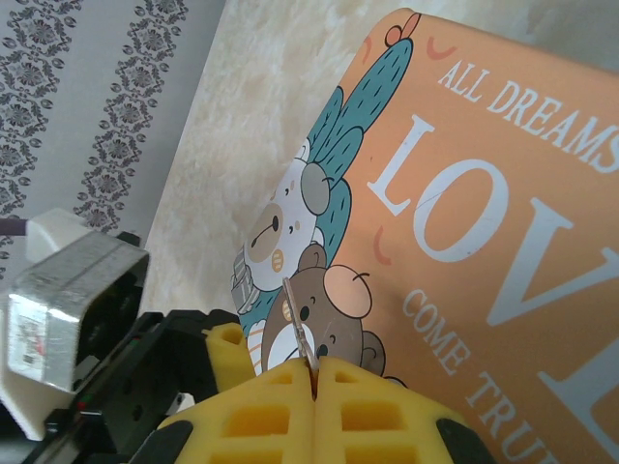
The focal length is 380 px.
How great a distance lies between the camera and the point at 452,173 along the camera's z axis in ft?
0.30

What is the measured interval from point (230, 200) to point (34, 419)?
25.9cm

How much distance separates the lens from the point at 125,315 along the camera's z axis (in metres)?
0.15

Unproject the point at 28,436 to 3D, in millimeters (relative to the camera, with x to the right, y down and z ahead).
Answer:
(-106, 75, 141)

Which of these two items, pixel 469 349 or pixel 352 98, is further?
pixel 352 98

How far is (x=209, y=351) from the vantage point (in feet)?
0.61

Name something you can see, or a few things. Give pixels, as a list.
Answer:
- key (301, 333)

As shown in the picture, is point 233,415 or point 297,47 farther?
point 297,47

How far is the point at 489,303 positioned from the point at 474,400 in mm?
20

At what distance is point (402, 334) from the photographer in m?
0.09

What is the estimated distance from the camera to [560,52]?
0.15 metres

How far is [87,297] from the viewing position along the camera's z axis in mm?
115

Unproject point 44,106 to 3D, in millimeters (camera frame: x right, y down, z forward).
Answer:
(-383, -187, 544)

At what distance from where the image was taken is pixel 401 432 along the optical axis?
61mm

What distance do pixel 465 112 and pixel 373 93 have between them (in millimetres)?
37

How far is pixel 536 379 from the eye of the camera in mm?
67

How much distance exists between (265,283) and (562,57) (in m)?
0.11

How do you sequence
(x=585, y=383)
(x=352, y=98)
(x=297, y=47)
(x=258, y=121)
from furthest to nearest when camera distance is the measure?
(x=258, y=121) > (x=297, y=47) > (x=352, y=98) > (x=585, y=383)
